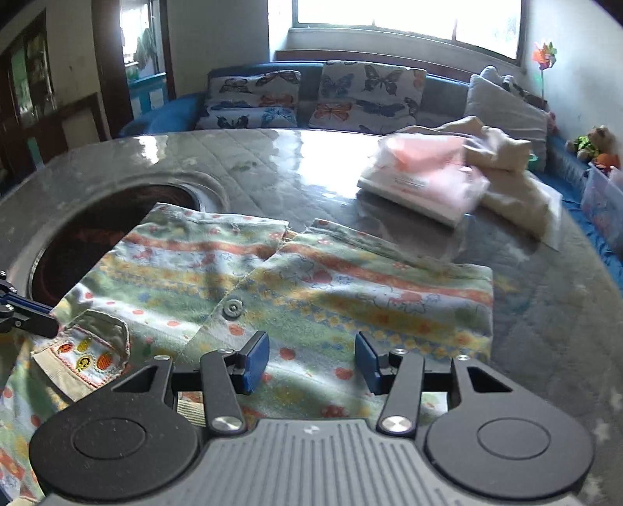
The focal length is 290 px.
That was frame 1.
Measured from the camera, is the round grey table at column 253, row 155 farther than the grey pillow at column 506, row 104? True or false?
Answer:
false
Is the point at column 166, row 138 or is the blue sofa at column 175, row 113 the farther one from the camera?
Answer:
the blue sofa at column 175, row 113
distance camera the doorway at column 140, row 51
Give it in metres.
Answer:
2.509 m
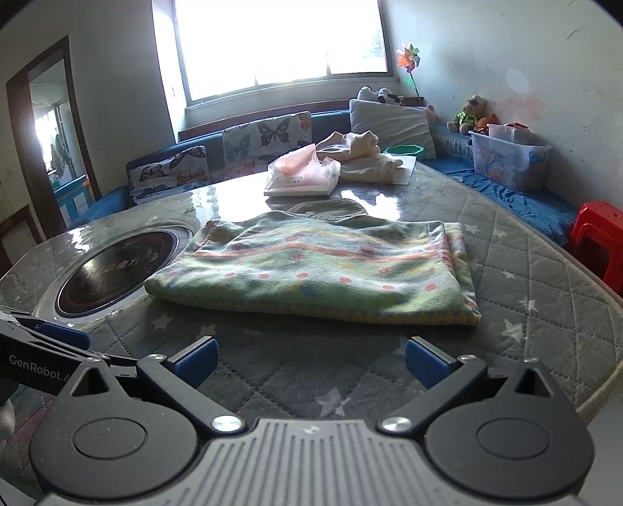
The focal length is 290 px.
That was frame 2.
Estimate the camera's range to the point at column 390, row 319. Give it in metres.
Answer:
0.203 m
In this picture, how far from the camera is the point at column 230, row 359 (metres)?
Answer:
0.204 m
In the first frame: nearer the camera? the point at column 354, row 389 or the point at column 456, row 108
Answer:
the point at column 354, row 389
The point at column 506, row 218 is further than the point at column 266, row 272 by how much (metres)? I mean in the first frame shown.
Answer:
0.083 m
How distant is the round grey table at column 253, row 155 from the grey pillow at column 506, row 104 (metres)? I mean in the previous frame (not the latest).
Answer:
1.738 m
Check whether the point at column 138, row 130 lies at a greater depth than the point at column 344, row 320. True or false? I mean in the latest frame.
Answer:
true
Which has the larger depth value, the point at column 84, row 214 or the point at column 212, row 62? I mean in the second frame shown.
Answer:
the point at column 212, row 62
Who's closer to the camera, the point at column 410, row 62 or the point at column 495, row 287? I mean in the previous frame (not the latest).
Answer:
the point at column 495, row 287
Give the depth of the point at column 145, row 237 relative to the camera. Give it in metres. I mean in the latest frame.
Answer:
0.456 m
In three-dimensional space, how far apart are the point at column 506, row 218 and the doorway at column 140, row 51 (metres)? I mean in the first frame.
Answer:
4.433 m
